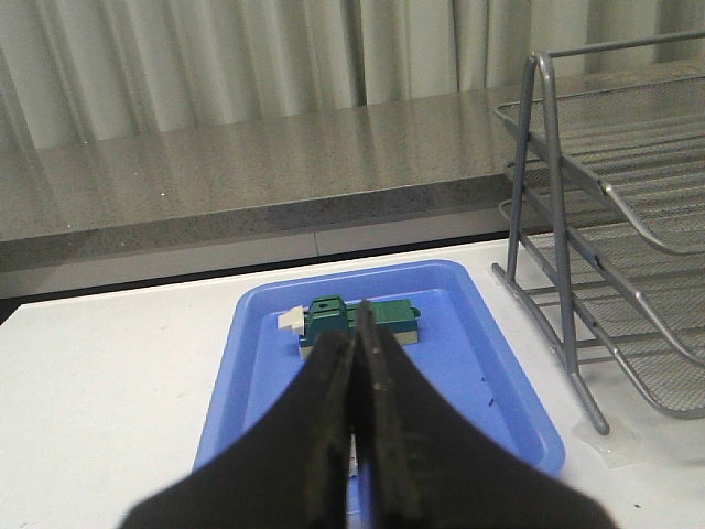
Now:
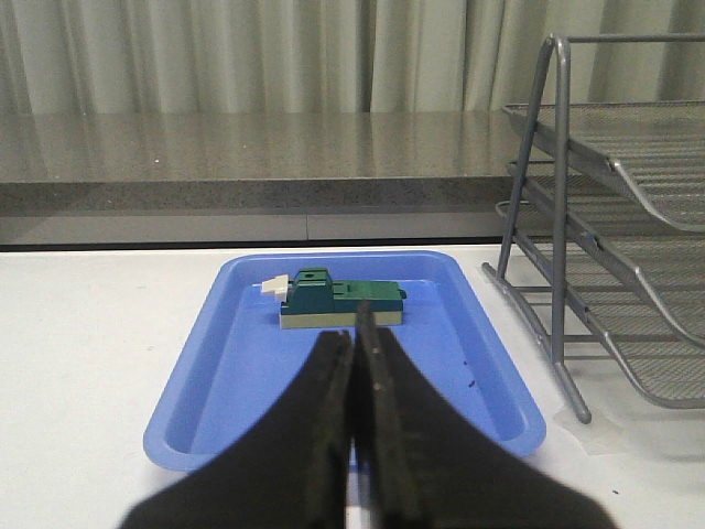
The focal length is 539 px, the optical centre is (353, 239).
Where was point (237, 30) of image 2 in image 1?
[223, 42]
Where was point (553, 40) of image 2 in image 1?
[535, 58]
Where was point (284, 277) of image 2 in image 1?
[299, 309]
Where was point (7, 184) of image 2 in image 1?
[22, 239]
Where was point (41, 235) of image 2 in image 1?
[62, 282]
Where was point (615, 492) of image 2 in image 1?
[637, 505]
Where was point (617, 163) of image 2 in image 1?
[608, 187]
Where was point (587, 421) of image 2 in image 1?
[606, 432]
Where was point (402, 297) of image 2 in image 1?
[416, 315]
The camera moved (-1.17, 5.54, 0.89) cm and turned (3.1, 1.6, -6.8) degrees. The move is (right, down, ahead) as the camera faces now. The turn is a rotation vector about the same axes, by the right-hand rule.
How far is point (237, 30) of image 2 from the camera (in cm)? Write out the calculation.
Same point in image 1: (223, 42)
Lens distortion: small
With the camera's turn undone = (223, 42) rotated by (-3.1, -1.6, 6.8) degrees = (232, 59)
Parallax in y = 59 − 30 = 29 px
Pixels from centre = 59 − 239 = -180 px
Depth = (focal length × move down − pixels from centre × move ahead) ÷ parallax = (539 × 5.54 − (-180) × 0.89) ÷ 29 = (2986.06 − (-160.2)) ÷ 29 = 3146.26 ÷ 29 = 108.5 cm
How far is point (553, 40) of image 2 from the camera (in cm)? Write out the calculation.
Same point in image 1: (535, 58)
Lens distortion: small
With the camera's turn undone = (535, 58) rotated by (-3.1, -1.6, 6.8) degrees = (534, 113)
Parallax in y = 113 − 40 = 73 px
Pixels from centre = 113 − 239 = -126 px
Depth = (focal length × move down − pixels from centre × move ahead) ÷ parallax = (539 × 5.54 − (-126) × 0.89) ÷ 73 = (2986.06 − (-112.14)) ÷ 73 = 3098.2 ÷ 73 = 42.4 cm
